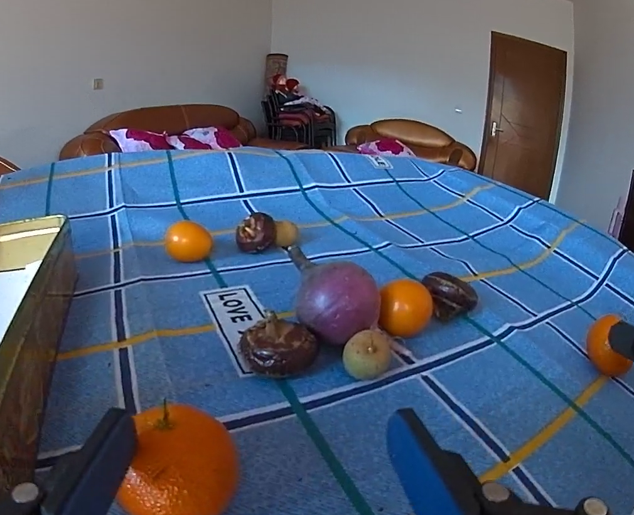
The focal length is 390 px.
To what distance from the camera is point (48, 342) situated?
0.565ft

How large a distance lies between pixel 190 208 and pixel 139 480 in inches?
14.01

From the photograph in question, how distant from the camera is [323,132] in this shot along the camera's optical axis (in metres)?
4.150

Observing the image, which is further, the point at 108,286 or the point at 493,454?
the point at 108,286

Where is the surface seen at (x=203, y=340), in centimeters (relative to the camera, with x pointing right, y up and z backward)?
(-6.6, -4.8, -21.5)

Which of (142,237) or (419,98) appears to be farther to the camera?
(419,98)

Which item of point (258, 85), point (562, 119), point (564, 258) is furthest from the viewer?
point (258, 85)

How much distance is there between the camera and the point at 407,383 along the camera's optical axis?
7.83 inches

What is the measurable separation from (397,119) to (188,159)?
3822 millimetres

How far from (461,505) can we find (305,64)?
191.52 inches

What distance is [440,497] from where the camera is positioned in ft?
0.228

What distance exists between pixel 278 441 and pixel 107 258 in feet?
0.813

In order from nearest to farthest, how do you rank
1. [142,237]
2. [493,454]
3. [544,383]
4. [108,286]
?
[493,454], [544,383], [108,286], [142,237]

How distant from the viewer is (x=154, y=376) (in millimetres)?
180

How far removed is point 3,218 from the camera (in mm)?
330

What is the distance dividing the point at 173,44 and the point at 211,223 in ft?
11.222

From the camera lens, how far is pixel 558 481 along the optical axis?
138mm

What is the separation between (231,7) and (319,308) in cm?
440.7

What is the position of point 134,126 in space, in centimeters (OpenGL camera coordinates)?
(-131.9, 103.5, -254.5)

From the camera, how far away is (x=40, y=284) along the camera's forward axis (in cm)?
17.3

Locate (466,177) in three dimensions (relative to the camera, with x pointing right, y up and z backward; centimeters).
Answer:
(24.5, 13.4, -58.6)

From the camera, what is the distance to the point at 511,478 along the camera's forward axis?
0.460 ft
